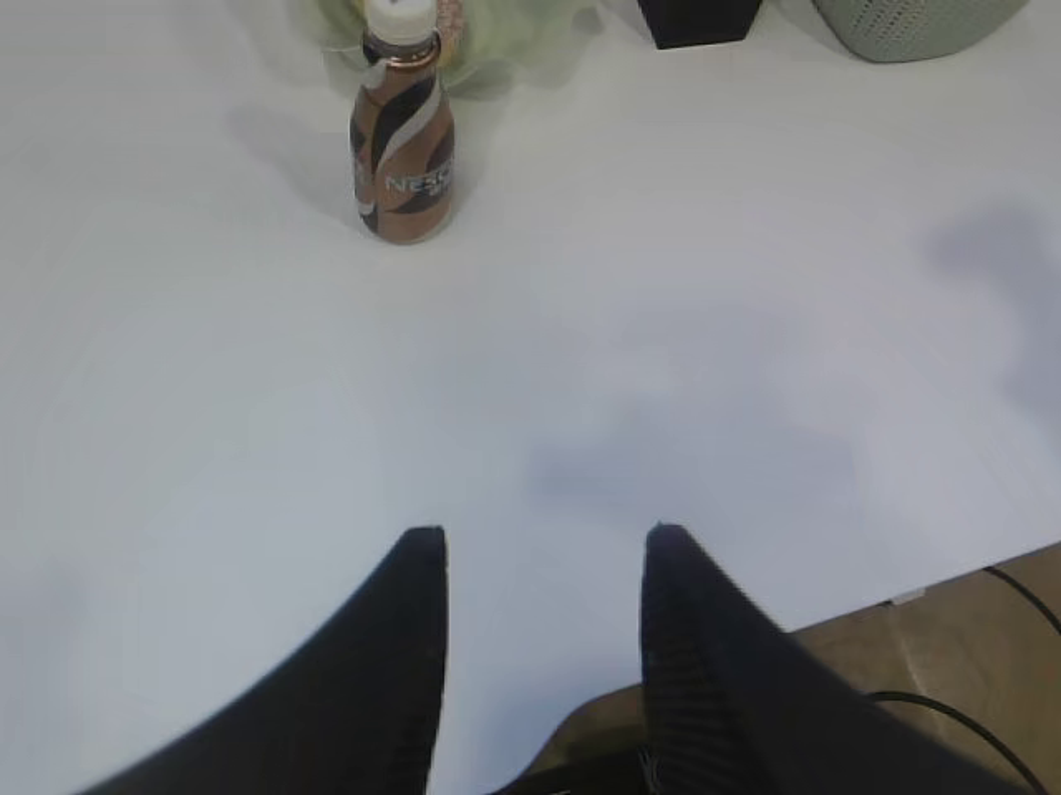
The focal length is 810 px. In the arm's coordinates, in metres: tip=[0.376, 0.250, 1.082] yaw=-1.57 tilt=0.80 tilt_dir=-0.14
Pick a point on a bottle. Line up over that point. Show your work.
Bottle: at (403, 120)
Going straight down, the gripper lands at: (440, 689)
Error right in the image ≈ -0.039 m
Error up in the image ≈ 0.268 m
Image right, in the arm's axes = (cos(yaw), sin(yaw)) = (cos(-1.57), sin(-1.57)) = (0.001, -1.000)
Image up, in the arm's axes = (-sin(yaw), cos(yaw)) = (1.000, 0.001)
Move = error right * image right + error up * image up = -0.039 * (0.001, -1.000) + 0.268 * (1.000, 0.001) = (0.268, 0.039) m
Goal = tip + move = (0.376, 0.250) + (0.268, 0.039) = (0.644, 0.289) m
Distance to move = sqrt(0.268^2 + 0.039^2) = 0.271 m
Lined up before moving (within 0.02 m)? 0.271 >= 0.02, so no
